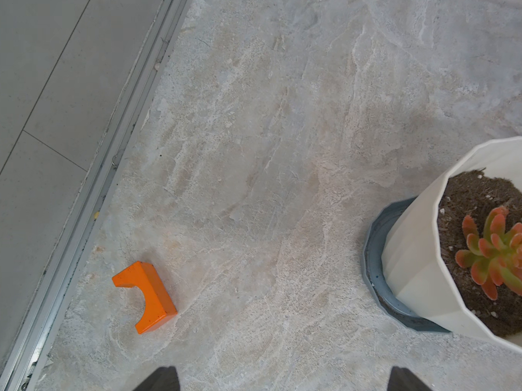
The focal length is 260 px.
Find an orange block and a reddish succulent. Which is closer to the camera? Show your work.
Orange block: at (140, 276), depth ≈ 25.2 cm
Reddish succulent: at (503, 257), depth ≈ 18.7 cm
Comparison: 18.7 < 25.2
Closer to the camera: reddish succulent
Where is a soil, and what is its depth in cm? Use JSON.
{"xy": [475, 194], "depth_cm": 21.5}
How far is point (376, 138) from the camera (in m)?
0.319
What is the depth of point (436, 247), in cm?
16.0
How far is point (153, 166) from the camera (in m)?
0.306
